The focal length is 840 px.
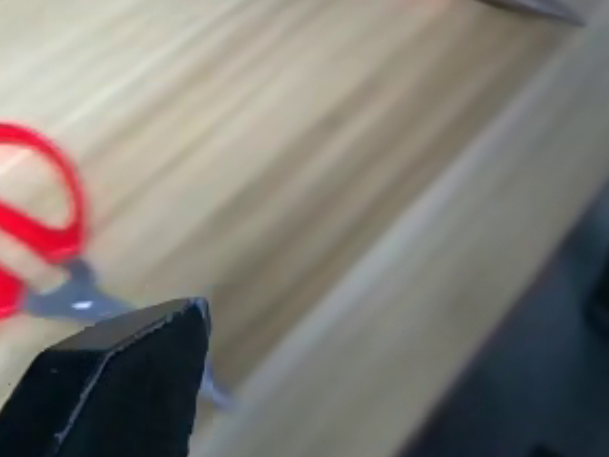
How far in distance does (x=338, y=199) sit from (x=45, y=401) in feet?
0.83

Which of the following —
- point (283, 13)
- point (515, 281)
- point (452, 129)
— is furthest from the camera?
point (283, 13)

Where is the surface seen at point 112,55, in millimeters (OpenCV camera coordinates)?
(-84, -77, 384)

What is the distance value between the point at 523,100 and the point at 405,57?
0.185 ft

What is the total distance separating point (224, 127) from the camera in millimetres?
351

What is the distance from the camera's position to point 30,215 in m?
0.33

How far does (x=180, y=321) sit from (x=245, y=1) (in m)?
0.32

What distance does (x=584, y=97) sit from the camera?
13.58 inches

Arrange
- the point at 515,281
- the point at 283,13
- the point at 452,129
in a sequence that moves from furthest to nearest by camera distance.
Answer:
the point at 283,13, the point at 452,129, the point at 515,281

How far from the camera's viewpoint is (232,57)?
37.7 cm

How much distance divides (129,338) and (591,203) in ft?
0.86

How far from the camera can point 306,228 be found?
316 millimetres

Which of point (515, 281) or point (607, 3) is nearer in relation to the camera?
point (515, 281)

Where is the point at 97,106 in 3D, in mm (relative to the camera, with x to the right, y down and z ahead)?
(-86, -52, 366)

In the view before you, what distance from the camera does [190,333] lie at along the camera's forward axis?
102 millimetres

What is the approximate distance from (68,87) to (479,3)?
189 mm

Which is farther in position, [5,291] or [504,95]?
[504,95]

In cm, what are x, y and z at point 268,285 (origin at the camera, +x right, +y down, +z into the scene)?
(-1.3, 2.1, 30.2)

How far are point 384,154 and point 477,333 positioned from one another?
0.293 feet

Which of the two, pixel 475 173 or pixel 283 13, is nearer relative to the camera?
pixel 475 173

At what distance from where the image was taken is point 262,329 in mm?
292

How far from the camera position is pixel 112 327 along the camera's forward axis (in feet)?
0.30

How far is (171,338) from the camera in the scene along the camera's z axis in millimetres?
96
